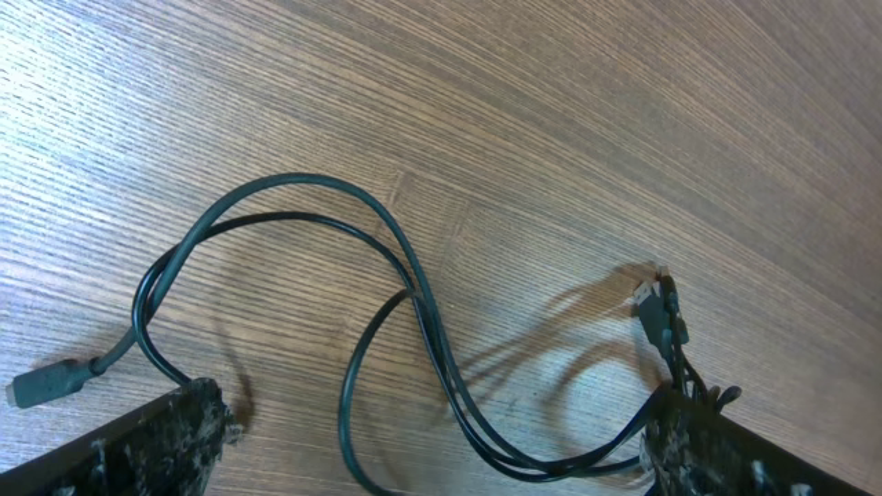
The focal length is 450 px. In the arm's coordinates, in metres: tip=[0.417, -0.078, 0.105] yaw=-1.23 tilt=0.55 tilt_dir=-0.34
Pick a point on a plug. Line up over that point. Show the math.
Plug: pixel (44, 385)
Going straight down, the gripper lands at: (346, 312)
Gap right in the picture ~ -0.109 m
Gap up in the picture ~ -0.018 m
Picture right, in the arm's axes = (cos(yaw), sin(yaw)) = (cos(-1.23), sin(-1.23)) = (0.334, -0.942)
Picture up, in the arm's axes = (-sin(yaw), cos(yaw)) = (0.942, 0.334)
Move = gap right * picture right + gap up * picture up = -0.109 * (0.334, -0.942) + (-0.018) * (0.942, 0.334) = (-0.053, 0.097) m
Goal = tip + move = (0.417, -0.078) + (-0.053, 0.097) = (0.364, 0.019) m
Length of the move = sqrt((-0.053)**2 + 0.097**2) = 0.111 m
Lined up before moving (within 0.02 m)? 0.111 >= 0.02, so no
